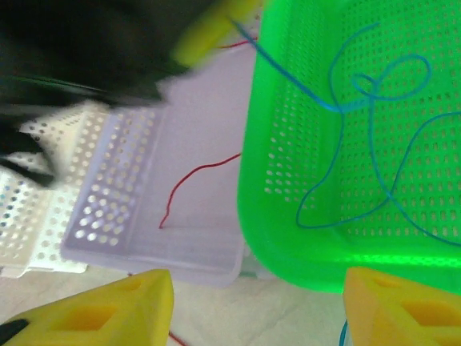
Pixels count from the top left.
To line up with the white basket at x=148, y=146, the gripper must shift left.
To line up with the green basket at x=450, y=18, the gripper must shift right.
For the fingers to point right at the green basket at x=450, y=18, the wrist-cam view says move up.
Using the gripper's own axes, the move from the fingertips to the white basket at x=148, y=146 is 0.156 m to the left, 0.106 m down and 0.357 m forward.
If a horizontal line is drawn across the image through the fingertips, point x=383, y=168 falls above it.
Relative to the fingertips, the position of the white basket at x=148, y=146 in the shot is higher.
